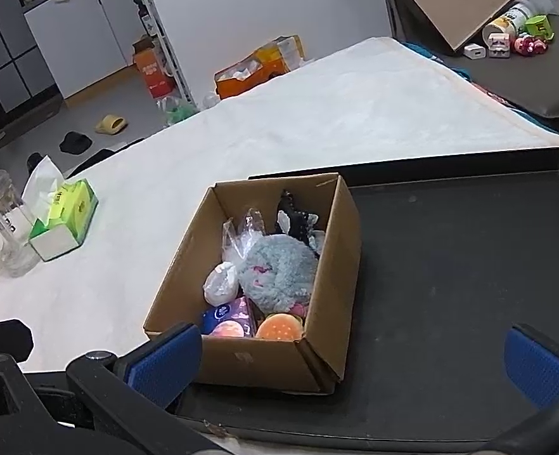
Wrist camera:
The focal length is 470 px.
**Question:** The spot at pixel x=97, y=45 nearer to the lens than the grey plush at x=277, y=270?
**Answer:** no

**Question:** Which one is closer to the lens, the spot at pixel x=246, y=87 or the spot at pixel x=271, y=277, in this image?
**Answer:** the spot at pixel x=271, y=277

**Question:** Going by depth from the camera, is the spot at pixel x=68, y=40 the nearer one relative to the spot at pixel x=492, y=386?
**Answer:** no

